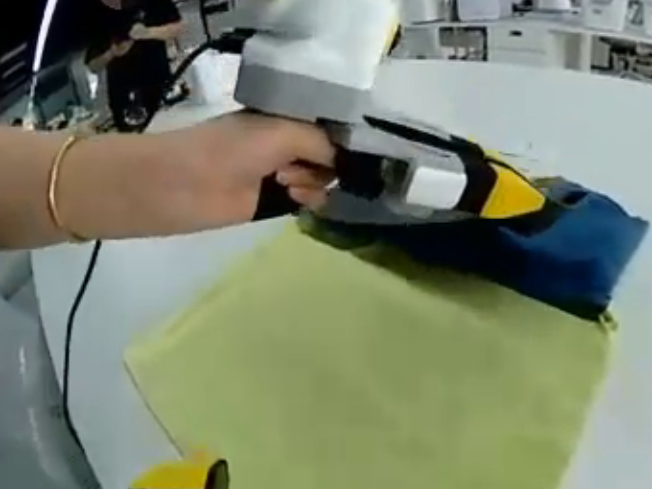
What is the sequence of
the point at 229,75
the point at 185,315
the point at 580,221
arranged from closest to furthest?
the point at 580,221, the point at 185,315, the point at 229,75

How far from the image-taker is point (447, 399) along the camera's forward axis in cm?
22.4

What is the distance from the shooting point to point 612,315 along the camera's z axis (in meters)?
0.23

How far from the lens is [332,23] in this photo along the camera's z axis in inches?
6.11

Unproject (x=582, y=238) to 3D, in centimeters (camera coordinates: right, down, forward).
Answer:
(21.5, -0.8, 29.4)

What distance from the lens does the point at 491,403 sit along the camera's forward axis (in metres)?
0.21

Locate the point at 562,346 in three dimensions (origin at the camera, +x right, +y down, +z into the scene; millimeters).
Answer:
(154, 67, 226)

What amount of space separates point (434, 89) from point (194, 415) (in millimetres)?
780

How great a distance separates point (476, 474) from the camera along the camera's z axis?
0.18 metres

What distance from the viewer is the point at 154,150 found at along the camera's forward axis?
176mm

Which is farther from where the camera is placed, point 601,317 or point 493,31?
point 493,31

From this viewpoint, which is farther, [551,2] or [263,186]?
[551,2]

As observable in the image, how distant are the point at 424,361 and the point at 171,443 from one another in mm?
195

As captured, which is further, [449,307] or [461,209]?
[449,307]

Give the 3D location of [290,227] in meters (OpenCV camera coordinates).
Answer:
(-0.039, -0.019, 0.442)

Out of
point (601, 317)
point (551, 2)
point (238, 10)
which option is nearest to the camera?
point (238, 10)

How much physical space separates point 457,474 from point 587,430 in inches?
3.18

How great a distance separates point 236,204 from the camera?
0.20 m

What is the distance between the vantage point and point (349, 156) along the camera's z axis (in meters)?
0.19

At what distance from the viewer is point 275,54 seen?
163mm

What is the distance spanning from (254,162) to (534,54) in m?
2.37

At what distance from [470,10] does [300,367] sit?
251.3cm

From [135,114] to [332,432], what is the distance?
5.371 feet
